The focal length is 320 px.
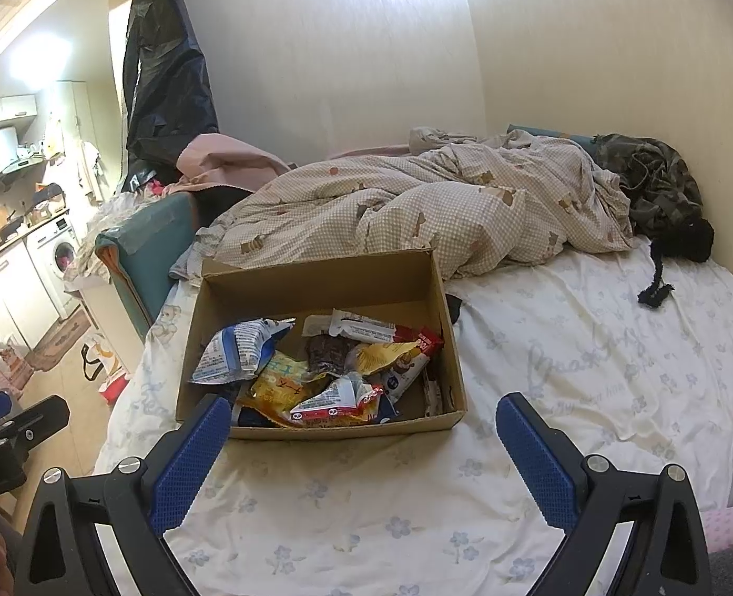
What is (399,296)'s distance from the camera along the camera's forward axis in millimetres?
425

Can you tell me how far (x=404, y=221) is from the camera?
1.917ft

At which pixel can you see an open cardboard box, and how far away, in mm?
[318, 282], 392 mm

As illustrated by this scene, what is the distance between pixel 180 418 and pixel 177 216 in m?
0.723

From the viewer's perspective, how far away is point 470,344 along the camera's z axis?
0.428 meters

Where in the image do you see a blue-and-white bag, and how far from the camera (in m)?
[240, 351], 0.305 m

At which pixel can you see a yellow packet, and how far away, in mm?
(284,385), 320 mm

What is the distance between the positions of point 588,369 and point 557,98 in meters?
1.308

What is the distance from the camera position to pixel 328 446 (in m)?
0.328

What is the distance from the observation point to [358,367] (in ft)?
1.144

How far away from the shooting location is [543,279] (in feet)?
1.737

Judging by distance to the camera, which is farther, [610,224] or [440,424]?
[610,224]

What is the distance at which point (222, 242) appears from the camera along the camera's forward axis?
0.783m

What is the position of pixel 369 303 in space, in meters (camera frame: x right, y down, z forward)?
(0.004, 0.007, 0.435)

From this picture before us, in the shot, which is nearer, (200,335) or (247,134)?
(200,335)

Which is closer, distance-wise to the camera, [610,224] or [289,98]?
[610,224]

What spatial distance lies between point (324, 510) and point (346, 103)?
176.9cm

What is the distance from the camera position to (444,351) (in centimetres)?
32.9

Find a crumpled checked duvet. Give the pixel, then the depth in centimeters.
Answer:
(418,211), 58.1 centimeters

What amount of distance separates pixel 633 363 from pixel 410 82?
5.705 ft

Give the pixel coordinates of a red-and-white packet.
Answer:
(336,403)

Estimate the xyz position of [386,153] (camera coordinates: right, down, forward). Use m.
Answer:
(0.102, -0.720, 1.502)
